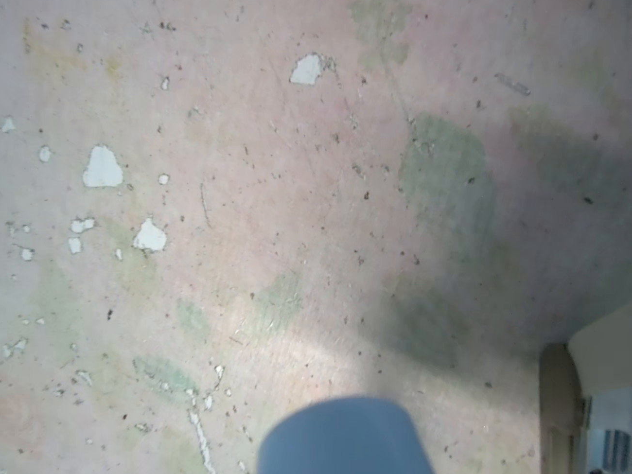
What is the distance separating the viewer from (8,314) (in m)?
0.181

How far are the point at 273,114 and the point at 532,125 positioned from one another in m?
0.092

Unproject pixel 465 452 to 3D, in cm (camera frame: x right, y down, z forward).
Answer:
(5.9, 8.0, 12.2)

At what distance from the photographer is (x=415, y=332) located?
0.405 feet

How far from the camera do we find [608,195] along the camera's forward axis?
10.1cm

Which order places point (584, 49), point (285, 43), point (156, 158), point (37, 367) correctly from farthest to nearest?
point (37, 367)
point (156, 158)
point (285, 43)
point (584, 49)

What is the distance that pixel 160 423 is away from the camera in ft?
0.533

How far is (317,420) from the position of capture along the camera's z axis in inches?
3.47

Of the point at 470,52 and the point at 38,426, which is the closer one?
the point at 470,52

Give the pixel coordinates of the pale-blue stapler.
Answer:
[347,462]

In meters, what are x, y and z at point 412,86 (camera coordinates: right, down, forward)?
(0.034, -0.049, 0.116)

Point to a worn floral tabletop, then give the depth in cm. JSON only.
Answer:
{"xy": [271, 174], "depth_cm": 13.4}

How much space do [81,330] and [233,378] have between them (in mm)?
83

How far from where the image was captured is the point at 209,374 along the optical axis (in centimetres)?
15.1

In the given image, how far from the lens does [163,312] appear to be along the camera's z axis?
15.5 centimetres

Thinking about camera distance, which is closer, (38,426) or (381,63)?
(381,63)

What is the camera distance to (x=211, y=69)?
13.6 cm

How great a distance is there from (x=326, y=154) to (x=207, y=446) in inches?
5.39

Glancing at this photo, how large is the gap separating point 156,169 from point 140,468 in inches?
5.51
